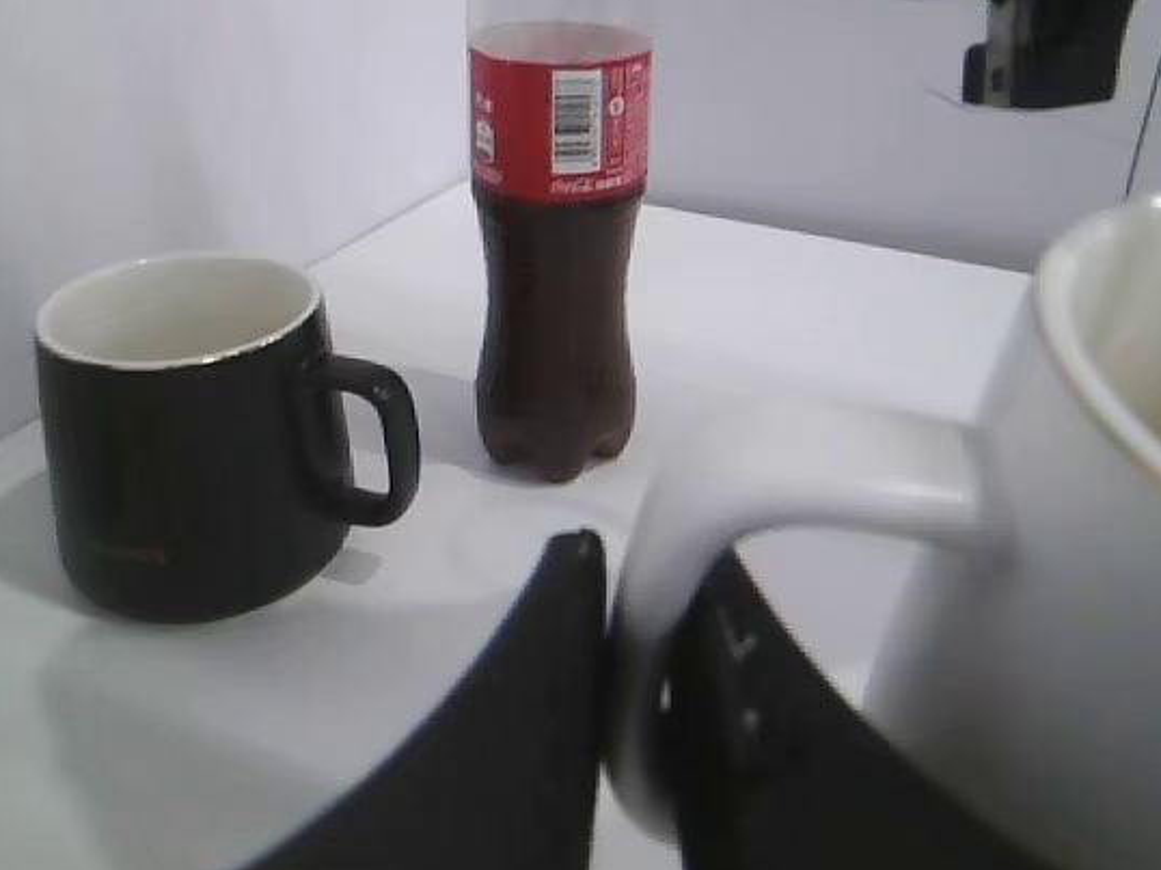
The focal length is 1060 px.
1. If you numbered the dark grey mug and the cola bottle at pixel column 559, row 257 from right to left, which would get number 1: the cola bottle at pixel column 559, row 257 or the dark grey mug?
the cola bottle
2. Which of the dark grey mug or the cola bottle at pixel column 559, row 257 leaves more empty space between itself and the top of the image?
the dark grey mug
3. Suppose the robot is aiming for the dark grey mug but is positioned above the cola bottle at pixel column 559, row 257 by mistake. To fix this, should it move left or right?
left
